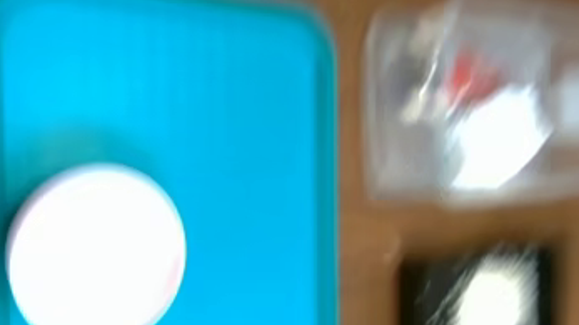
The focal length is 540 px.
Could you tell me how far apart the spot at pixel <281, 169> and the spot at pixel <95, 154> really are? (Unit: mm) 169 mm
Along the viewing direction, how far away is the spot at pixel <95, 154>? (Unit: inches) 16.3 in
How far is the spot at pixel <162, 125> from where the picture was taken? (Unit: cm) 44.4 cm
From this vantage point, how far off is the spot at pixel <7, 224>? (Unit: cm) 37.9 cm
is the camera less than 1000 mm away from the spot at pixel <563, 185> Yes
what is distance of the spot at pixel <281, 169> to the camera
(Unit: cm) 50.7 cm
